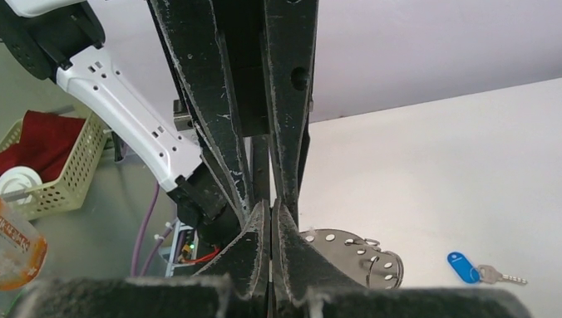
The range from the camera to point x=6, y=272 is 53.5 centimeters.
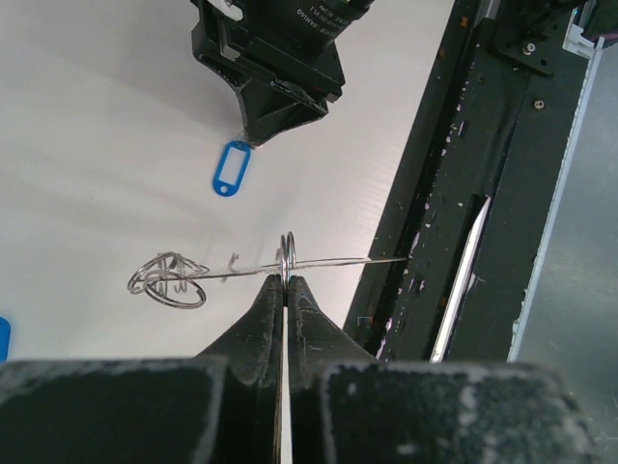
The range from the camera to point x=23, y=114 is 31.6 centimeters.
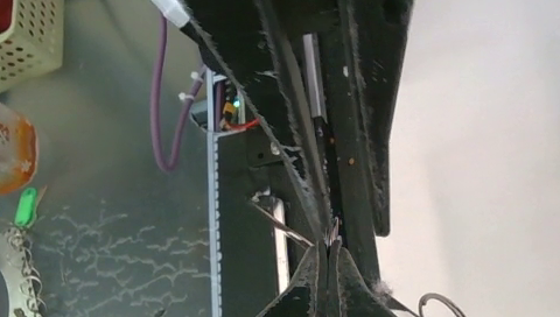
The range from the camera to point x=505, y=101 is 44.5 centimeters.
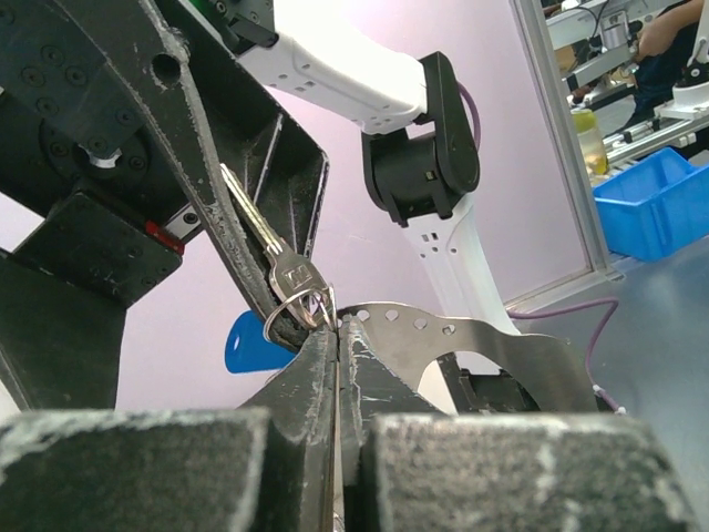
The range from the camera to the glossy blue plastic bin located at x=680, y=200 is 75.3 centimeters.
